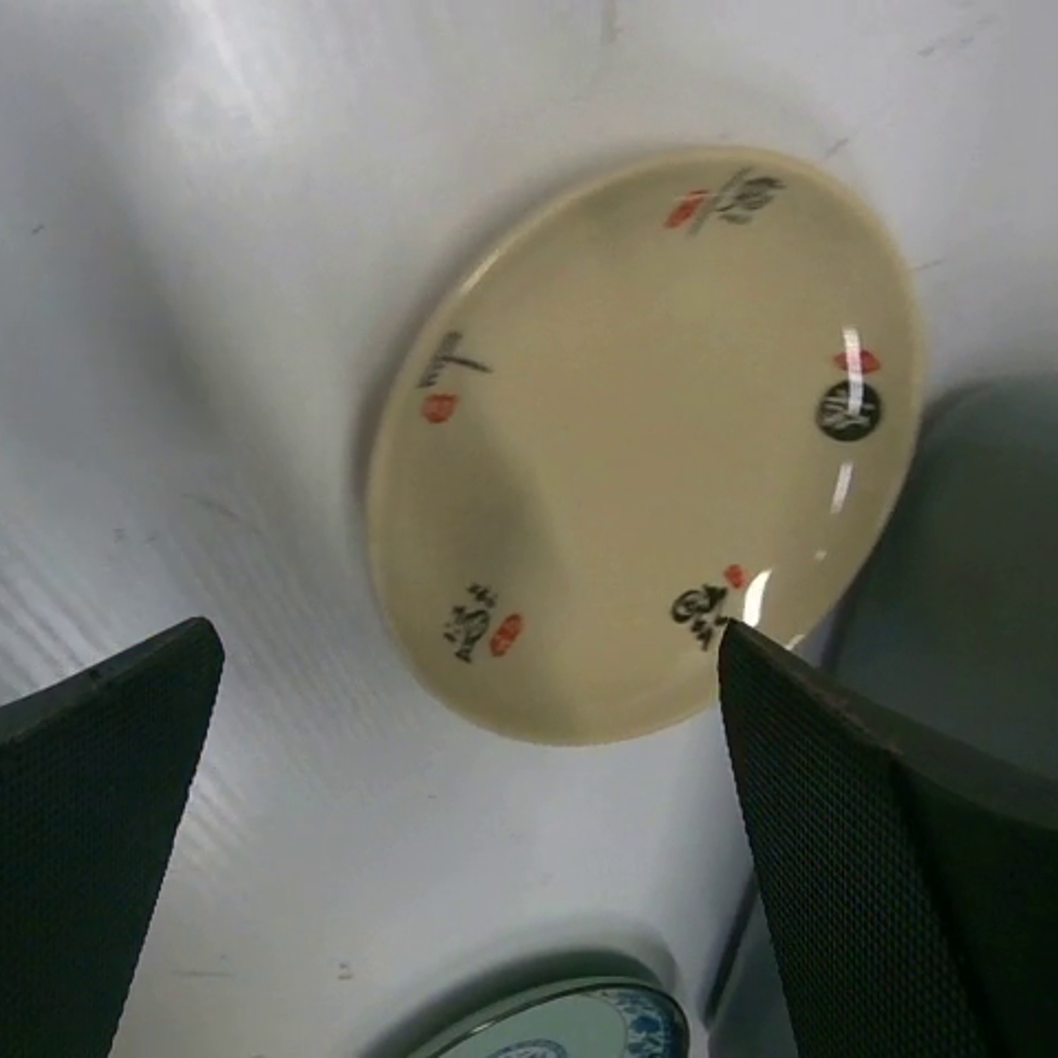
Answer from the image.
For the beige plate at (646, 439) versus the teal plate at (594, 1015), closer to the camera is the beige plate.
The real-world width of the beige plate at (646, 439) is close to 14.5 cm.
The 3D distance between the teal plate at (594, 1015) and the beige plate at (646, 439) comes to 23.2 cm.
